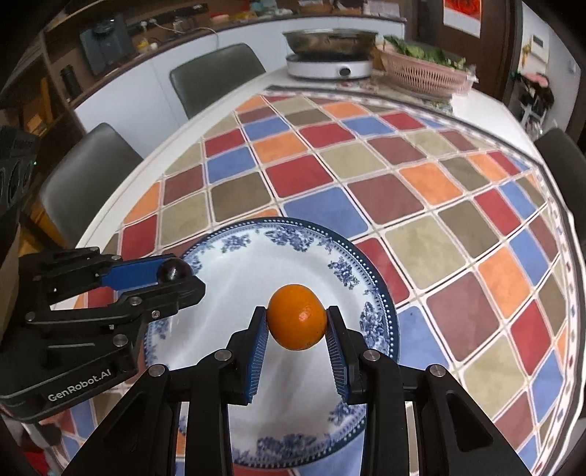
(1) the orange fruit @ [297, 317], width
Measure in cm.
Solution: It's about 3.0 cm across.
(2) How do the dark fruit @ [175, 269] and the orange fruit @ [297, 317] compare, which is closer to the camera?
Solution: Should be the orange fruit.
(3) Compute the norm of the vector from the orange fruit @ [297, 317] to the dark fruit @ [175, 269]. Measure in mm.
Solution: That's roughly 91 mm.
